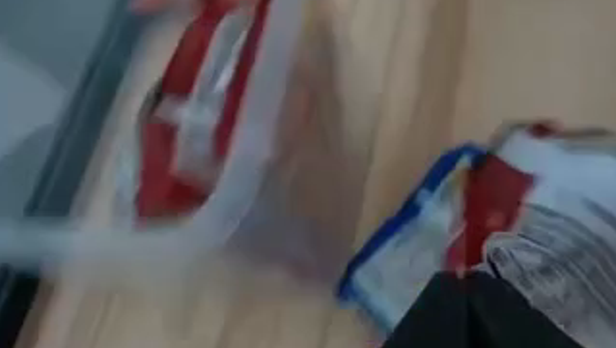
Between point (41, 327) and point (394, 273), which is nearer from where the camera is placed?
point (394, 273)

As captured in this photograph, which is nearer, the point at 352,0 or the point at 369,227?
the point at 369,227

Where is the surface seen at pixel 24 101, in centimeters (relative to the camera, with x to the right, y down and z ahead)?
(-18.1, -4.6, 44.3)

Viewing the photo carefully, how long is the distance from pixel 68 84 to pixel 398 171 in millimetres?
250

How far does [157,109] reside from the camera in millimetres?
301

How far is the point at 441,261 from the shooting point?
312 mm

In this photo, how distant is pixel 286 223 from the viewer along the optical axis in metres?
0.291

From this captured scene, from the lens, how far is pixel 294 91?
0.280 m

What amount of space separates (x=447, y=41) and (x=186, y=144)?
8.01 inches

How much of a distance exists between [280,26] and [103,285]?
9.93 inches

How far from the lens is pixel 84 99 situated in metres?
0.492

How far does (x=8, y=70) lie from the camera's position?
43.3 centimetres

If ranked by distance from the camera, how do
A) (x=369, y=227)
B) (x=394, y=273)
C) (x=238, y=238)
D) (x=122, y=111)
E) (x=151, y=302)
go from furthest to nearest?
(x=122, y=111) → (x=151, y=302) → (x=369, y=227) → (x=394, y=273) → (x=238, y=238)

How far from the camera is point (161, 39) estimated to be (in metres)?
0.525

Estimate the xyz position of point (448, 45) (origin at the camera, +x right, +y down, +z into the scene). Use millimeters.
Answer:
(93, -85, 406)

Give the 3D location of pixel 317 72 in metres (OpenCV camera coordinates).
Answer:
(0.006, -0.049, 0.311)

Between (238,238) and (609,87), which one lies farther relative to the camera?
(609,87)

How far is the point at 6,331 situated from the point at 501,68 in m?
0.366

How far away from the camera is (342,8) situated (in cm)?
46.0

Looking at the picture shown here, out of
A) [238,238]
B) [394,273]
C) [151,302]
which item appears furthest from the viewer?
[151,302]

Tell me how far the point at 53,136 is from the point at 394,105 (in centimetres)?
23.7

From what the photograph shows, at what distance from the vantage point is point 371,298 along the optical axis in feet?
1.068

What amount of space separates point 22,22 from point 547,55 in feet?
1.104
